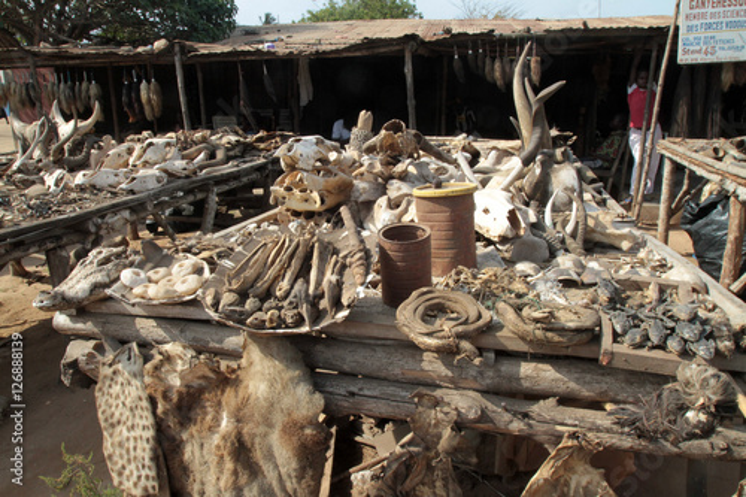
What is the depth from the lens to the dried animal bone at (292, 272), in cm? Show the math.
Edge pixels: (308, 237), (278, 298)
True size across the view ~ 39.5 cm
Apparent size = sqrt((308 - 278)**2 + (298 - 237)**2) = 68 px
Focal length ~ 480 px
Distance = focal length * true size / apparent size = 480 * 39.5 / 68 = 278.8 cm
